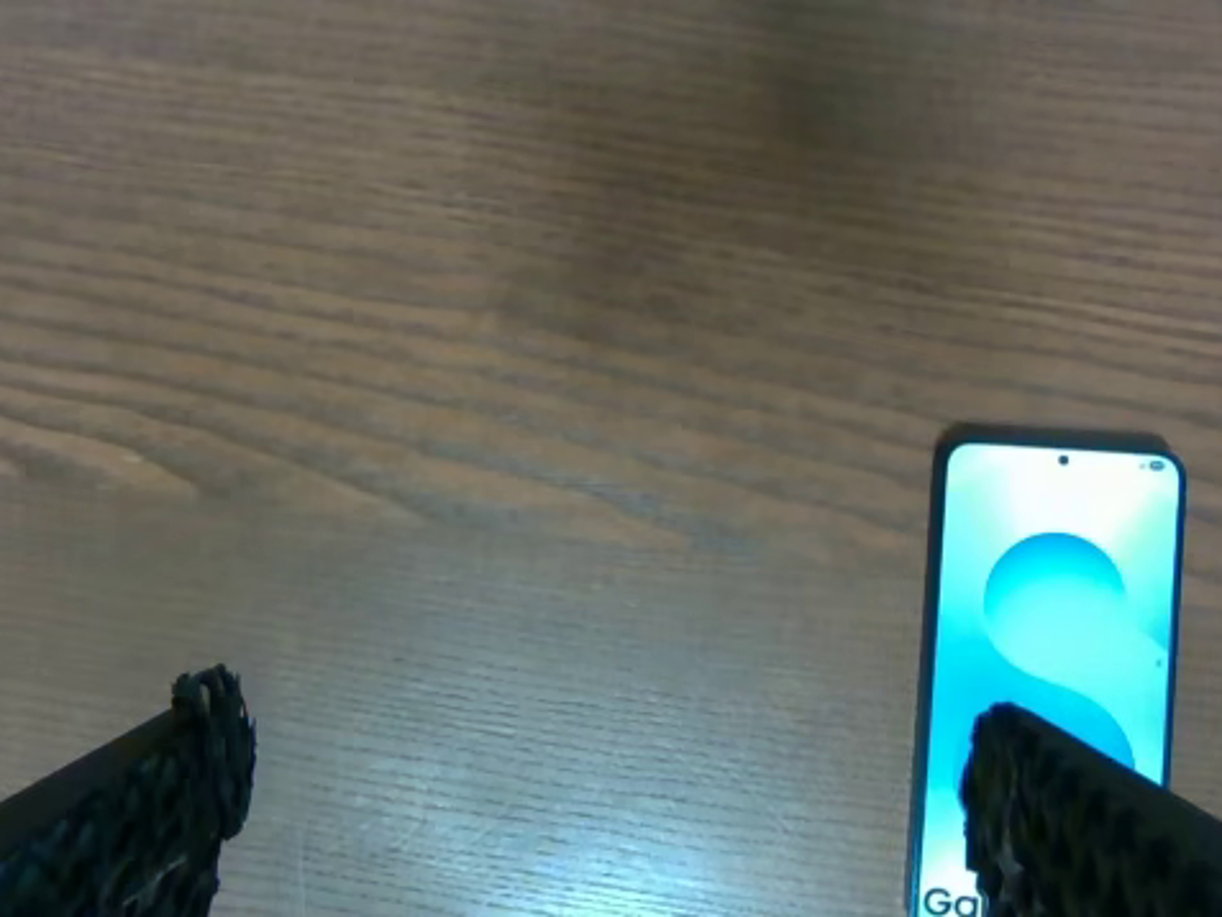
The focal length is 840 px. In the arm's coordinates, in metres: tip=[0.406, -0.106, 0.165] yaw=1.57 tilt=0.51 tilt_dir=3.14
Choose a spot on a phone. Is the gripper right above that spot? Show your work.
Phone: pixel (1056, 500)
Going straight down, the gripper lands at: (601, 595)
Offset right in the picture ≈ 0.142 m
Offset up in the picture ≈ 0.031 m
Picture right, in the arm's axes = (cos(yaw), sin(yaw)) = (cos(1.57), sin(1.57)) = (0.001, 1.000)
Picture up, in the arm's axes = (-sin(yaw), cos(yaw)) = (-1.000, 0.001)
Move = offset right × picture right + offset up × picture up = 0.142 × (0.001, 1.000) + 0.031 × (-1.000, 0.001) = (-0.031, 0.142) m
New position = tip + move = (0.406, -0.106) + (-0.031, 0.142) = (0.375, 0.036) m
Distance to move = √((-0.031)² + 0.142²) = 0.145 m
Lined up (within 0.02 m)? 0.145 ≥ 0.02, so no
